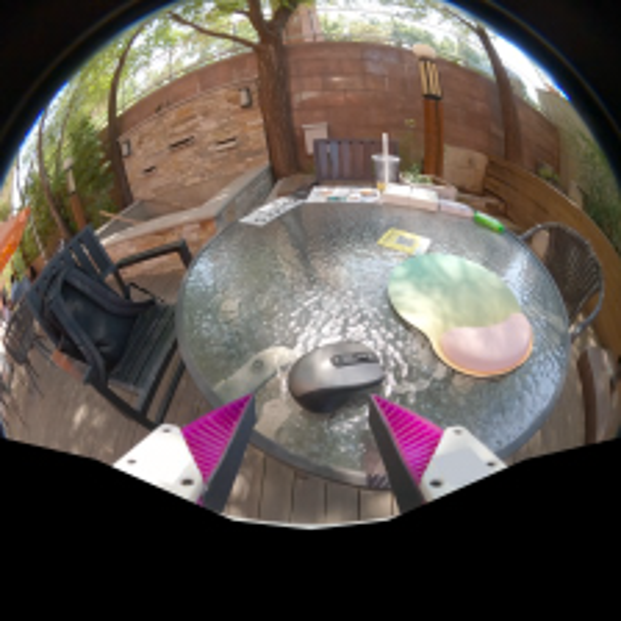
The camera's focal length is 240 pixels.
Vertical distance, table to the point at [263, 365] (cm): 0
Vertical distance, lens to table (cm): 22
